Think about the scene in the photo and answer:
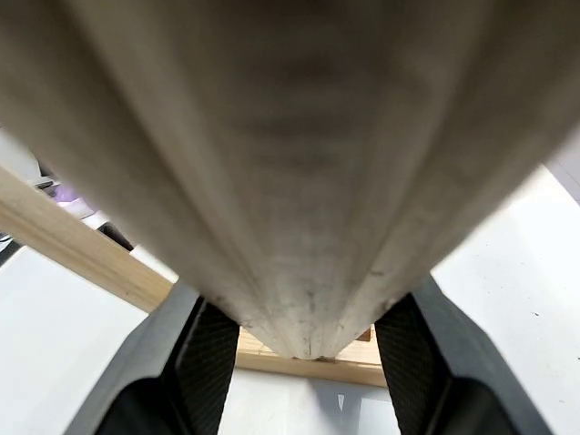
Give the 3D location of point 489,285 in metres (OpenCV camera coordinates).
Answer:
(0.167, 0.057, 0.224)

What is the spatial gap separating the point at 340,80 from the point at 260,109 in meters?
0.011

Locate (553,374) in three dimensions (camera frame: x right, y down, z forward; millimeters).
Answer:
(164, 98, 159)

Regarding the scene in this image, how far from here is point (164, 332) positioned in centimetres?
6.0

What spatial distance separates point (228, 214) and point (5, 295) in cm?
62.9

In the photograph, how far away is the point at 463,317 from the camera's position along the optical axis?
0.059m

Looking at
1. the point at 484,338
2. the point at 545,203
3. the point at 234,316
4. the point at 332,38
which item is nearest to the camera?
the point at 332,38

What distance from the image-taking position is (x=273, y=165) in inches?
1.61

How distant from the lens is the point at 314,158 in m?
0.040

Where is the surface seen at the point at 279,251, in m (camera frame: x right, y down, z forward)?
(-0.002, 0.007, 0.054)

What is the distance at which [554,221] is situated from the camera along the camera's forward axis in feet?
0.843

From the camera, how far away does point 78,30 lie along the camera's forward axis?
0.034 m

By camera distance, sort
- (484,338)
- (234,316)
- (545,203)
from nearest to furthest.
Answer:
(484,338)
(234,316)
(545,203)

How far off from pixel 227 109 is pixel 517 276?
0.915ft

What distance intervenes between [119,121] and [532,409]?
0.257ft

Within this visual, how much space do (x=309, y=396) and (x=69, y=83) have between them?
21.5cm

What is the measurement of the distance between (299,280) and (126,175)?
0.038 m

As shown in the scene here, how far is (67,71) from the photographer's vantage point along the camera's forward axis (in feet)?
0.119

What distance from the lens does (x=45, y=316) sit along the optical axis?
379 millimetres

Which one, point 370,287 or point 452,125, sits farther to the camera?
point 370,287

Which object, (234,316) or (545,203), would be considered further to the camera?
(545,203)

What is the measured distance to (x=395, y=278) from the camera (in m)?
0.060

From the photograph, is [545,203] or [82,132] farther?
[545,203]
